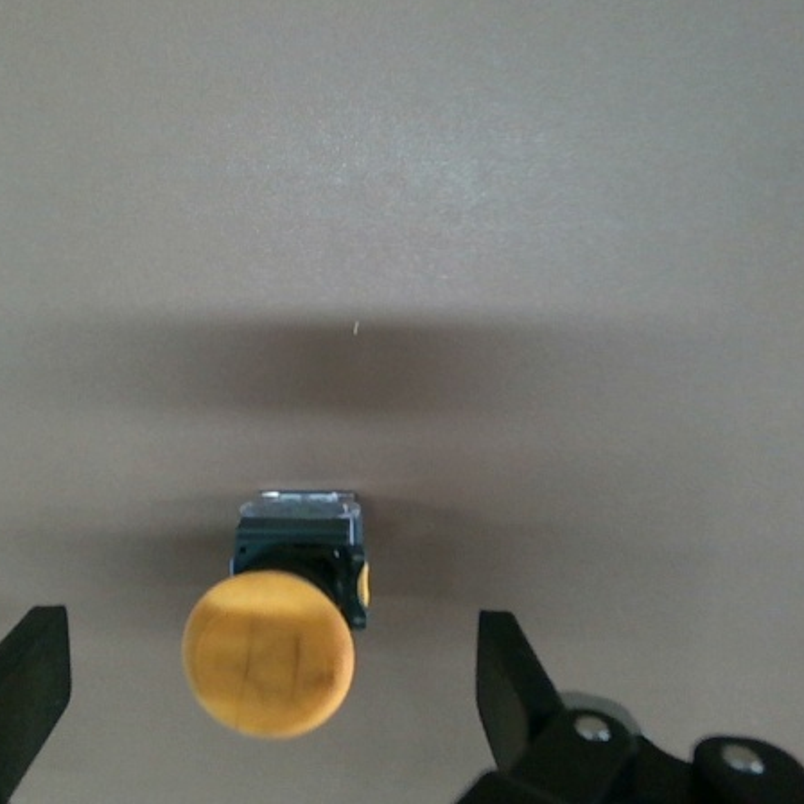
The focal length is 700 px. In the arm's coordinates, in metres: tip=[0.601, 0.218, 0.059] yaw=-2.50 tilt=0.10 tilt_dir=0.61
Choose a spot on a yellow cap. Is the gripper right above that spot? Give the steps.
Yellow cap: at (268, 643)
Spot straight below the gripper: (279, 628)
Gap right in the picture ≈ 0.000 m
Gap up in the picture ≈ 0.004 m
Picture right, in the arm's axes = (cos(yaw), sin(yaw)) = (cos(-2.50), sin(-2.50)) = (-0.801, -0.598)
Picture up, in the arm's axes = (-sin(yaw), cos(yaw)) = (0.598, -0.801)
Move = gap right × picture right + gap up × picture up = 0.000 × (-0.801, -0.598) + 0.004 × (0.598, -0.801) = (0.002, -0.003) m
Target = tip + move = (0.601, 0.218) + (0.002, -0.003) = (0.603, 0.215) m
Length of the move = √(0.002² + (-0.003)²) = 0.004 m
Lined up (within 0.02 m)? 0.004 < 0.02, so yes
